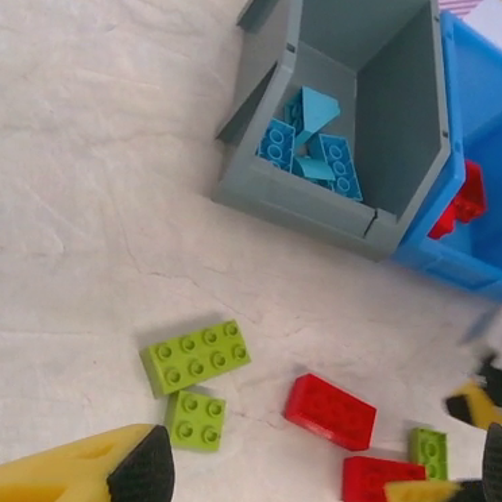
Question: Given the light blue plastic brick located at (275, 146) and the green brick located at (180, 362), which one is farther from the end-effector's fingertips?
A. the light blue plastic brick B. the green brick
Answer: A

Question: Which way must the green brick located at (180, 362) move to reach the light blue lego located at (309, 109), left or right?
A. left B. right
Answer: B

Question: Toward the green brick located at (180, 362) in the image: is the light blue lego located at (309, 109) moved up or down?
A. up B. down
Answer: B

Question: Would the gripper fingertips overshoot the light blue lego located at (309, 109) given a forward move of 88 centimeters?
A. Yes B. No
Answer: A

